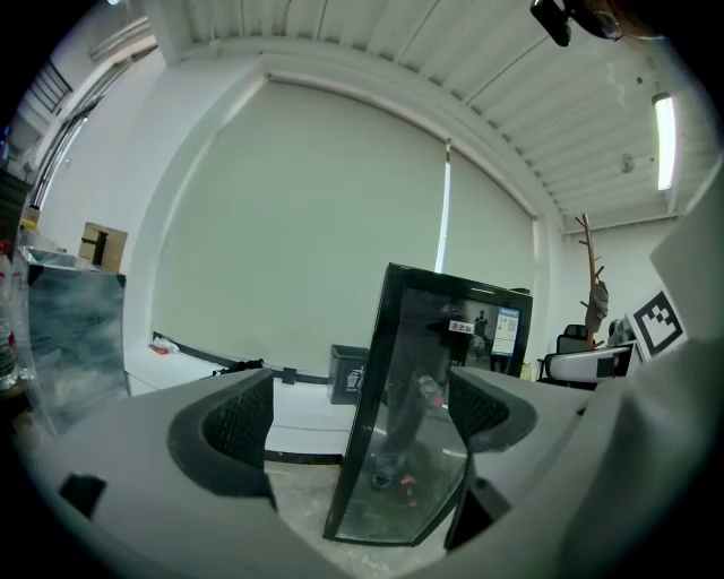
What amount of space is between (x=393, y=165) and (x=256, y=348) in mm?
1470

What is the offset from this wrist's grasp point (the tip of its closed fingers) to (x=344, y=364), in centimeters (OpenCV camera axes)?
(-10.8, 33.0, 67.8)

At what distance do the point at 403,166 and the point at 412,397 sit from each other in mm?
1376

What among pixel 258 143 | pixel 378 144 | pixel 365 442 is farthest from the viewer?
pixel 378 144

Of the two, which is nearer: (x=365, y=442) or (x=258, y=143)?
(x=365, y=442)

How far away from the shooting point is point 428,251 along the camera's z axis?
1.141 m

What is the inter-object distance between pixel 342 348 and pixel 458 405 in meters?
0.916

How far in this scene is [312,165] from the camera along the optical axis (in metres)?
0.898

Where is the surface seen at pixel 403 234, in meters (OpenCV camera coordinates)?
(0.252, -0.340, 1.081)

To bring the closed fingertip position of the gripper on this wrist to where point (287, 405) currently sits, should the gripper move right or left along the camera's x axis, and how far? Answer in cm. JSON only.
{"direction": "left", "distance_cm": 39.3}

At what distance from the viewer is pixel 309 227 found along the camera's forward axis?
2.950ft

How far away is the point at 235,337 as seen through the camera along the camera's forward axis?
0.775m

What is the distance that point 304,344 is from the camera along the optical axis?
89.7 cm

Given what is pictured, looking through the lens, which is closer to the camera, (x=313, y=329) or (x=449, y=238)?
(x=313, y=329)

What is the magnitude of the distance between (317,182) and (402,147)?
76.2 cm

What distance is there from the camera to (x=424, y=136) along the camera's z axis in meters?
1.182

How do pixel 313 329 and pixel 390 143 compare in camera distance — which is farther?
pixel 390 143

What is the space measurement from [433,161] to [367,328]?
1441 millimetres

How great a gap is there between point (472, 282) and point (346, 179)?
977 millimetres

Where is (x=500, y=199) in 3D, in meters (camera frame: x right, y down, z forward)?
(1.513, -0.970, 1.490)

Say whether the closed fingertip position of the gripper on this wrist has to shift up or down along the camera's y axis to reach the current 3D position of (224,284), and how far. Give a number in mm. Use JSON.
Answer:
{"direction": "up", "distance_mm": 63}

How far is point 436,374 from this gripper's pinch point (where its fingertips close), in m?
0.296

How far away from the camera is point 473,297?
1.106 feet

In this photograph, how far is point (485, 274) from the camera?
133.8 cm

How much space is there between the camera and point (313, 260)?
909mm

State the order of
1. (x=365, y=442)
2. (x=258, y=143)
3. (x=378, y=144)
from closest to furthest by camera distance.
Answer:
1. (x=365, y=442)
2. (x=258, y=143)
3. (x=378, y=144)

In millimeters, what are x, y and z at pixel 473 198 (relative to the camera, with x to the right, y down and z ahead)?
(1003, -814, 1325)
